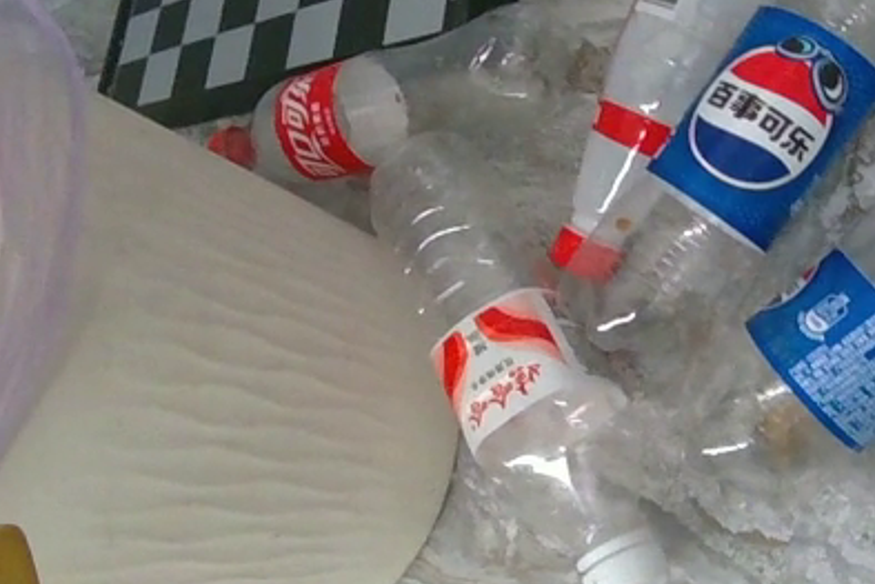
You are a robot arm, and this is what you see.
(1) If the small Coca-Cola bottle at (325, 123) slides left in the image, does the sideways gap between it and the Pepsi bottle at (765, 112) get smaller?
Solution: No.
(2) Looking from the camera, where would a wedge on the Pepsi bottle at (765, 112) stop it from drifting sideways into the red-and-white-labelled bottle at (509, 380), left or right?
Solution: Left.
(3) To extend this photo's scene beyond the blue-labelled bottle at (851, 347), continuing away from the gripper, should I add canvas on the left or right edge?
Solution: Right.
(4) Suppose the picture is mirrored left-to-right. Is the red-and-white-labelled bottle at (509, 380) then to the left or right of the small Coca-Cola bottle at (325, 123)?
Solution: Left.
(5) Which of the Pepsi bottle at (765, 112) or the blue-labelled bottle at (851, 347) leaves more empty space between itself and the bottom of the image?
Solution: The Pepsi bottle.
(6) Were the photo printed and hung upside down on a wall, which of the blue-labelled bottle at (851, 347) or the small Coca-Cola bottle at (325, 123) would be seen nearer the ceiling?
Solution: The blue-labelled bottle.
